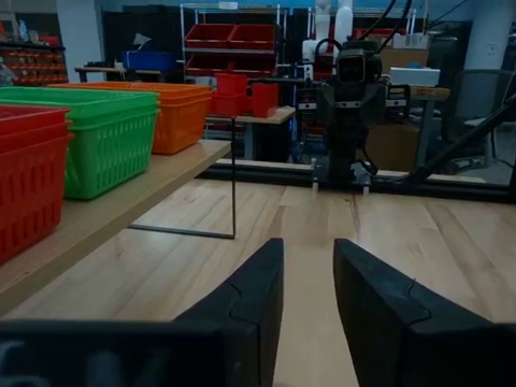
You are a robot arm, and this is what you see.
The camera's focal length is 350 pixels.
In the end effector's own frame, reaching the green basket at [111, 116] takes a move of 137 millimeters left, 24 millimeters up and 164 millimeters forward.
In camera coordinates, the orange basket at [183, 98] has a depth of 385 millimeters.
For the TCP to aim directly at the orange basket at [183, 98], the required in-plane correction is 121 millimeters left and 27 millimeters up.
